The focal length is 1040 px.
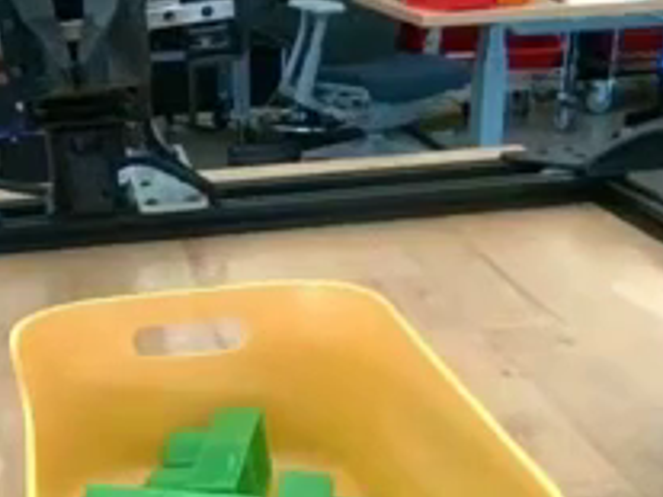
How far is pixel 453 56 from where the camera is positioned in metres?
3.795

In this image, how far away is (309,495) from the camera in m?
0.352

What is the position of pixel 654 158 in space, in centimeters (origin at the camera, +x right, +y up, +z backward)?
(22.0, 5.9, -80.0)

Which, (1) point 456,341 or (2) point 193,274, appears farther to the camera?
(2) point 193,274

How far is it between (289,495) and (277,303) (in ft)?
0.299

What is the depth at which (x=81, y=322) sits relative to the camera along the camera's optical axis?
0.395 meters

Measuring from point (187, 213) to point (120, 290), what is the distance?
11.0 centimetres

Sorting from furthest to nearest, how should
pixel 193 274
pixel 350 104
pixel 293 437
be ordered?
pixel 350 104, pixel 193 274, pixel 293 437

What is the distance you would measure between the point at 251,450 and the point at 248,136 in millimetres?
4026

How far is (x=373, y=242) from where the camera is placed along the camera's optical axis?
72.0 cm

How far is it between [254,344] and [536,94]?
4.619 meters

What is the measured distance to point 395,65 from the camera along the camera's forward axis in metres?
3.767

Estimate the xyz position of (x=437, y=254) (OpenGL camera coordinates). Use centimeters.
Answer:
(6.4, -0.6, -69.7)

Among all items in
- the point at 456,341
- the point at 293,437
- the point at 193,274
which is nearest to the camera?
the point at 293,437

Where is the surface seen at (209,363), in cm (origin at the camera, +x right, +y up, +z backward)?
(-5.0, -4.6, -41.4)

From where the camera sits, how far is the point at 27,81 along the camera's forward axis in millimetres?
541

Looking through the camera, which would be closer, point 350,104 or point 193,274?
point 193,274

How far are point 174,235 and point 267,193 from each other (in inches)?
3.43

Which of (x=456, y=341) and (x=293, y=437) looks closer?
(x=293, y=437)

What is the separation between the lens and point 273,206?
74.6 cm

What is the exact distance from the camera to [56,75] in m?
0.525

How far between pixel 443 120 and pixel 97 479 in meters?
3.714

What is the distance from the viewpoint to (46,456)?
381mm
